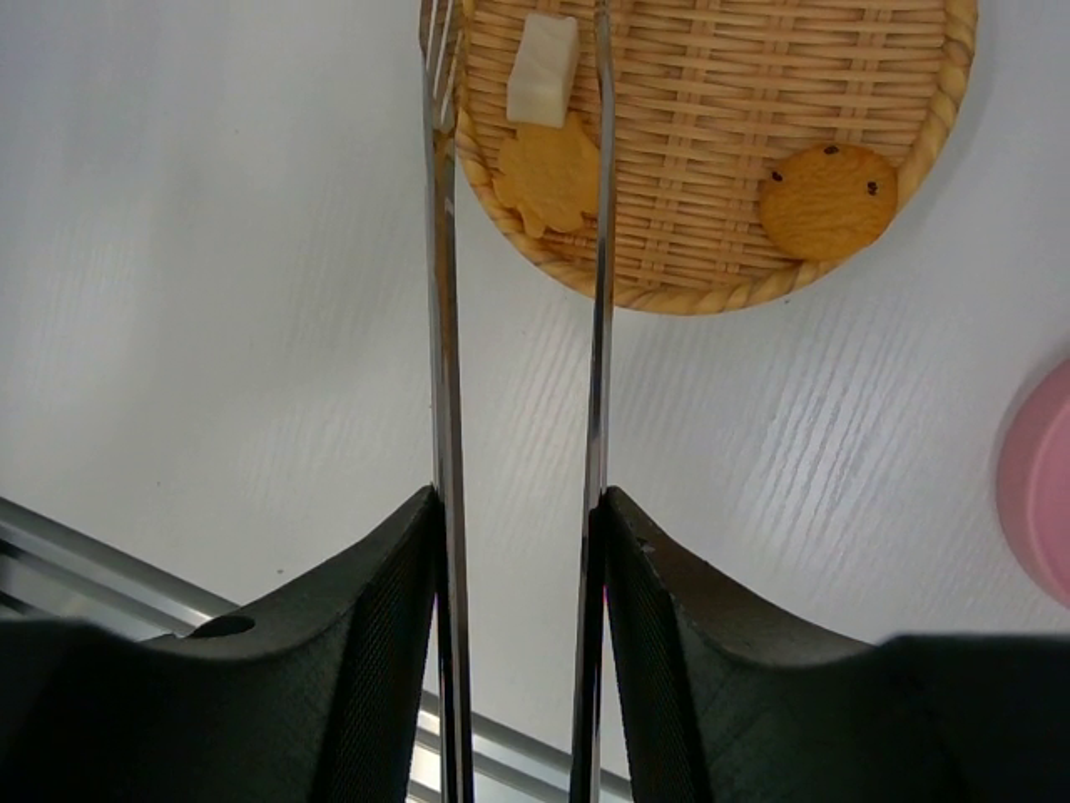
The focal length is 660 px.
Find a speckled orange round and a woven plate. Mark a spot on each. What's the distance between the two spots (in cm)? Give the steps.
Speckled orange round: pixel (830, 199), depth: about 21.9 cm
Woven plate: pixel (729, 84), depth: about 23.5 cm
Gap in the image plane: about 5.5 cm
Depth gap = 23.5 - 21.9 = 1.6 cm
Total distance = sqrt(gap in the image plane^2 + depth gap^2) = sqrt(5.5^2 + 1.6^2) = 5.7 cm
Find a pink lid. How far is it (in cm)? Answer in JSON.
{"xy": [1034, 459], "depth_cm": 22.7}
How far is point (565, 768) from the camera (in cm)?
30.4
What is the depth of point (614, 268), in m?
0.246
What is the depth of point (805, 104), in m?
0.230
